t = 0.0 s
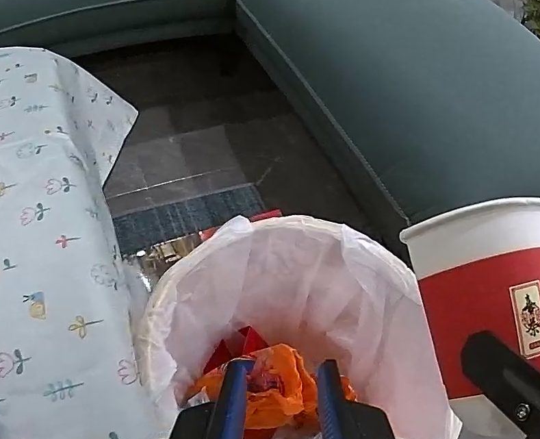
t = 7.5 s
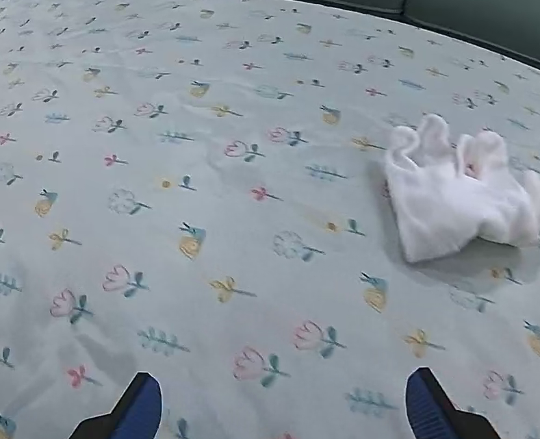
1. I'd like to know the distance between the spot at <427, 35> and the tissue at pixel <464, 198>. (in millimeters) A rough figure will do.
Around 259 mm
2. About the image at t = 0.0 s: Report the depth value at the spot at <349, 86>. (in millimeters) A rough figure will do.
Around 594 mm
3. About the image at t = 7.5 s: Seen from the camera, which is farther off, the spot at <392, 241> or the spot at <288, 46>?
The spot at <288, 46>
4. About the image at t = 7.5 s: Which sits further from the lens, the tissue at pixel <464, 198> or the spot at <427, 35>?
The spot at <427, 35>
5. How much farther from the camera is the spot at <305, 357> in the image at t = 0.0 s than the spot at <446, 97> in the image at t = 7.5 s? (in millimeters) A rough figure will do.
149 mm
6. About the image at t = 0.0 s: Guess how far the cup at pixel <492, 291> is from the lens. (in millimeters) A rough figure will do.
Around 131 mm
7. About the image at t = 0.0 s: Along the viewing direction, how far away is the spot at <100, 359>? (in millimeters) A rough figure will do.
Around 215 mm
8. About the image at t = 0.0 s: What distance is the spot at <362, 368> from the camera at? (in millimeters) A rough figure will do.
Around 406 mm
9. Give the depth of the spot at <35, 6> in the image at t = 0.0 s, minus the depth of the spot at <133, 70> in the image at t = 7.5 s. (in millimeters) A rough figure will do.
355 mm
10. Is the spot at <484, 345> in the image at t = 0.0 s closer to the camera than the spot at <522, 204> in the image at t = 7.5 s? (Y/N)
Y
